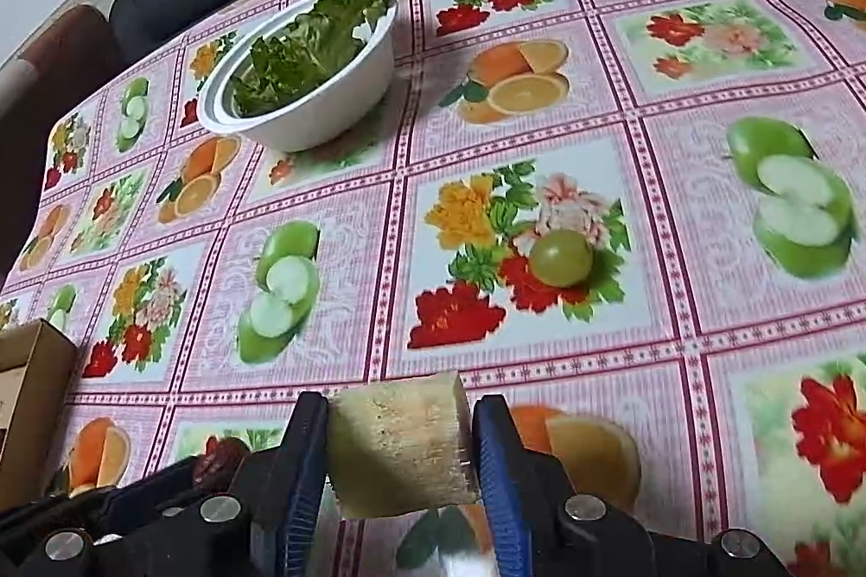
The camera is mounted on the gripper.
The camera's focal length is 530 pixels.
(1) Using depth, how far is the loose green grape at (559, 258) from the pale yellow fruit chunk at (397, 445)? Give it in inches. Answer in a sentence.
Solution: The straight-line distance between the loose green grape at (559, 258) and the pale yellow fruit chunk at (397, 445) is 4.2in.
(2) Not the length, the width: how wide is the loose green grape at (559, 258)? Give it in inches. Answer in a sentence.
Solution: Width-wise, the loose green grape at (559, 258) comes in at 1.0in.
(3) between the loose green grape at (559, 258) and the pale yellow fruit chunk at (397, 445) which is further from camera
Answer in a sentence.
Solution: Between the loose green grape at (559, 258) and the pale yellow fruit chunk at (397, 445), the greater distance from the camera belongs to the loose green grape.
